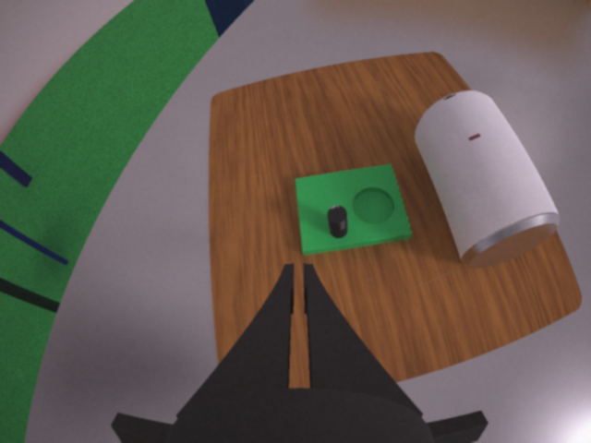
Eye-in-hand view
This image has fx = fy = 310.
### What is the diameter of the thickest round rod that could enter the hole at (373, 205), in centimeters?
3 cm.

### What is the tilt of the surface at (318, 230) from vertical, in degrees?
90°.

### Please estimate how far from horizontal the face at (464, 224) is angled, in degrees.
75°.

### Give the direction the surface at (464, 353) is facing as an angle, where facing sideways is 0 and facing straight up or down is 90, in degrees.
90°.

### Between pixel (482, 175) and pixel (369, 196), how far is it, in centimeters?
10 cm.

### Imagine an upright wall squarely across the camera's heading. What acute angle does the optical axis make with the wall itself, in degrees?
29°.

